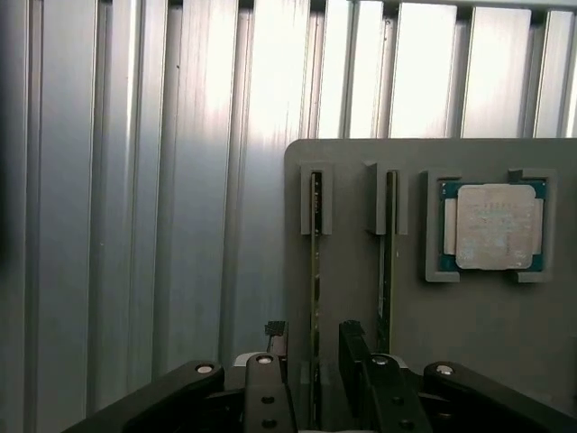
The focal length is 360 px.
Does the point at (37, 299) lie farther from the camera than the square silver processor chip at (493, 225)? Yes.
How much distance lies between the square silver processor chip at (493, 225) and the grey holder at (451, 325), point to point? About 5.9 cm.
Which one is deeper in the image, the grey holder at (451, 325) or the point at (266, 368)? The grey holder at (451, 325).
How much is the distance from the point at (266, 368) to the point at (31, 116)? About 20.6 cm.
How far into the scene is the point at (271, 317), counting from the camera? About 20.6 cm.
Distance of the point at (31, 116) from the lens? About 20.5 cm.
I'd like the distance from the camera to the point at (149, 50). About 20.1 cm.
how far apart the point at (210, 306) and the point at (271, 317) About 3.7 cm.
